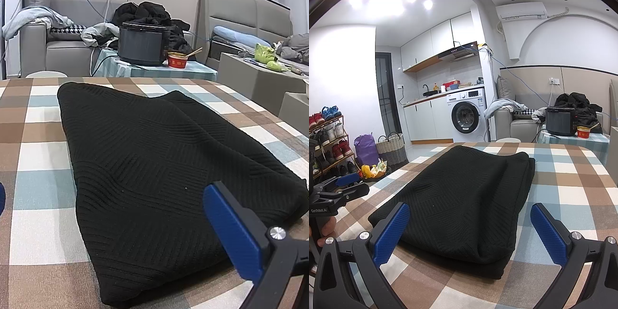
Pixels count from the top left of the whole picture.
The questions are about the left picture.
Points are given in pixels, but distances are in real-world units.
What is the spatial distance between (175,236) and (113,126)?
22.3 centimetres

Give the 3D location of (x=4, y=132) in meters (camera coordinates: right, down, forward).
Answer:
(-0.245, -0.030, 0.336)

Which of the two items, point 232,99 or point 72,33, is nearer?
point 232,99

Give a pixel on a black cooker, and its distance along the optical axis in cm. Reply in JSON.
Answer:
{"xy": [143, 44], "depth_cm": 130.0}

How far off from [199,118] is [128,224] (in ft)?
0.971

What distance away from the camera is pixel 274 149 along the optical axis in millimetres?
456

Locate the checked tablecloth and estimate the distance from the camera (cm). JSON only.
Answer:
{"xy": [16, 141], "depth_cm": 32.5}

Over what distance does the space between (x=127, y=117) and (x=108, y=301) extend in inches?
12.55

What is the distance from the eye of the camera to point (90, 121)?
0.375 metres

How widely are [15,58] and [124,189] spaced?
206.3cm

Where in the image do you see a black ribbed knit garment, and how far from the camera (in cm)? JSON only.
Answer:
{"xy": [160, 178], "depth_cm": 29.8}

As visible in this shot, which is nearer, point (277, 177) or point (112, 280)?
point (112, 280)

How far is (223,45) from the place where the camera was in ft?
8.794

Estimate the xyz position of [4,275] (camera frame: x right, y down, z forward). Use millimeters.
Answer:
(-120, 113, 158)

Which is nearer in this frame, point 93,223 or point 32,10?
point 93,223

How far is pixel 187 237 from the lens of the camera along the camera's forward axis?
220 mm

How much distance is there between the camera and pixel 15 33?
4.880 ft

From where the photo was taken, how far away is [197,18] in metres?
2.698

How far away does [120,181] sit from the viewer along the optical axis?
0.907 feet

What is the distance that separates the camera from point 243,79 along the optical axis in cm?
111.7
